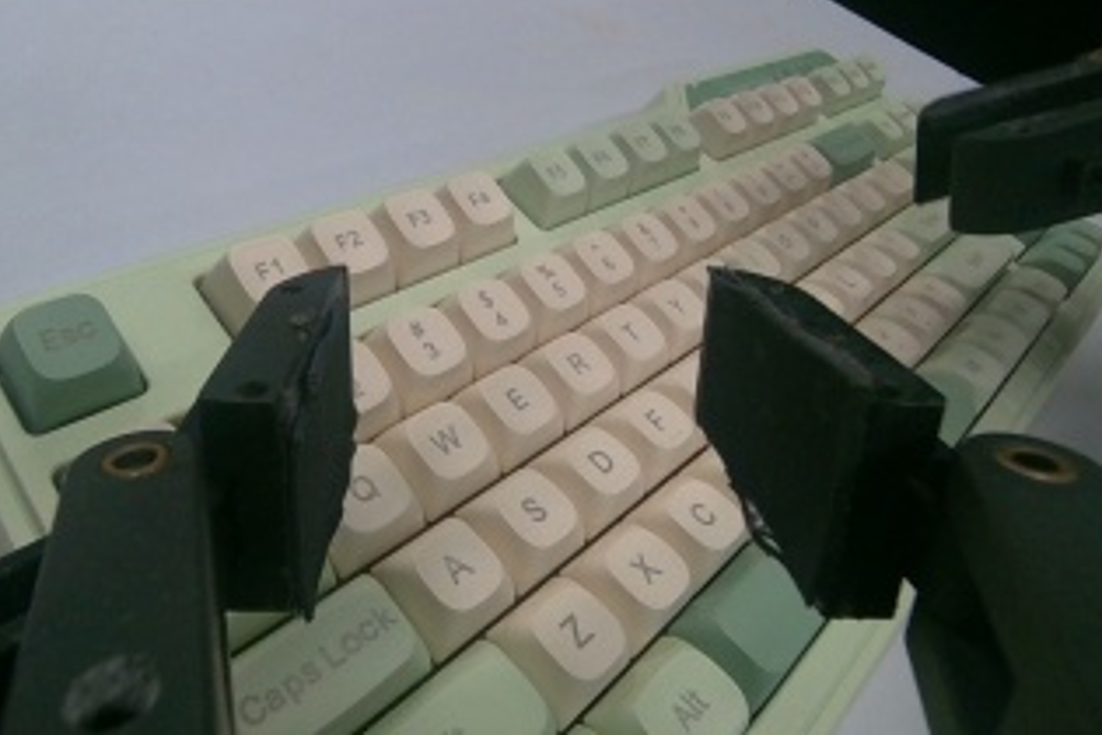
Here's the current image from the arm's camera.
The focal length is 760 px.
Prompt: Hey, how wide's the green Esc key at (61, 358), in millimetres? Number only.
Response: 20

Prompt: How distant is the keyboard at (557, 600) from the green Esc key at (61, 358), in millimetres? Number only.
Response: 88

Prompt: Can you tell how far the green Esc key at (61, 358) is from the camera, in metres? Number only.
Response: 0.119

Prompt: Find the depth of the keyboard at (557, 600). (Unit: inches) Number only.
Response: 4.8

